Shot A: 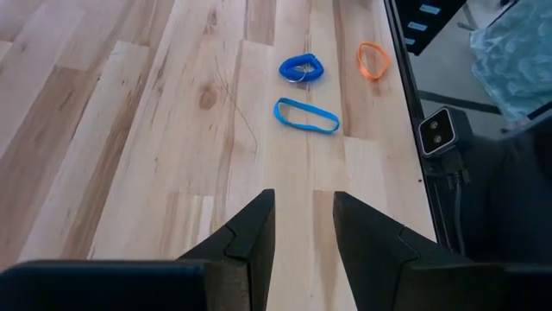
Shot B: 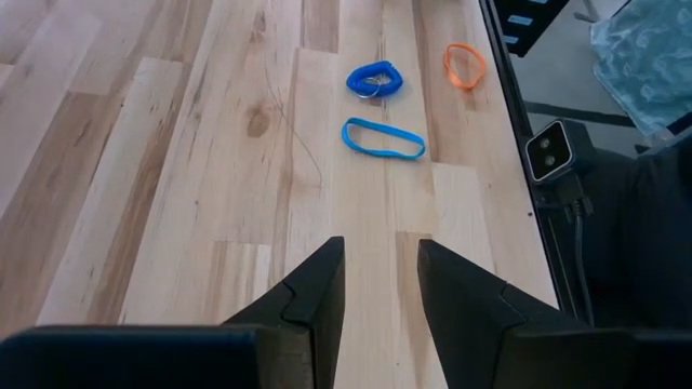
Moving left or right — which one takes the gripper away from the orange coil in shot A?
Left
